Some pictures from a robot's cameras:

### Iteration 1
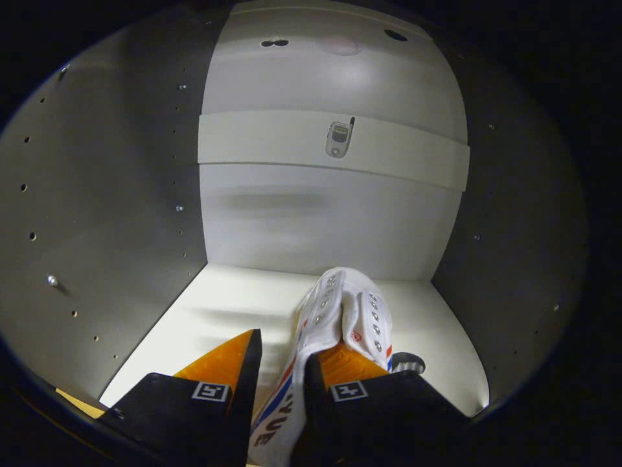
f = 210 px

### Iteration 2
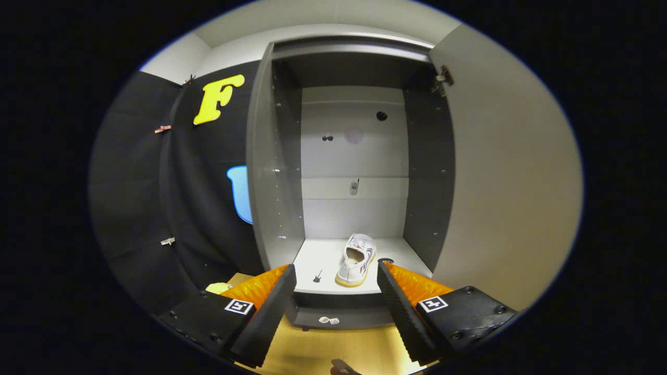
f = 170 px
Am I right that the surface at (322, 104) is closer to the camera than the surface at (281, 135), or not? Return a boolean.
False

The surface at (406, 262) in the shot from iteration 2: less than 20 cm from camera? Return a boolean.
False

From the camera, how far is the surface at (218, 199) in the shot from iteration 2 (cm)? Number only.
61.2

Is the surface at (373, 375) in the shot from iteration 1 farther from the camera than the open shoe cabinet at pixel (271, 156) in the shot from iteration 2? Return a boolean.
False

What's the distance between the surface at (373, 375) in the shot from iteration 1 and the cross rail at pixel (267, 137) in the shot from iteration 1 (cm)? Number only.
24.8

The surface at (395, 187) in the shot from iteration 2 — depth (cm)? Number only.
53.0

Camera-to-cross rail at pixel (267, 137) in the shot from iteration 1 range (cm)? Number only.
20.8

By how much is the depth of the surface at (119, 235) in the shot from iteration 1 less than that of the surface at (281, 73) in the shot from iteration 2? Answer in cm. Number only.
17.1

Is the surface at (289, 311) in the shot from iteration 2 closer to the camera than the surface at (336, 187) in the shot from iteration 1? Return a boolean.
False

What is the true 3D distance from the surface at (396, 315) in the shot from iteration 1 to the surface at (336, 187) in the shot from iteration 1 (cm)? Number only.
17.6

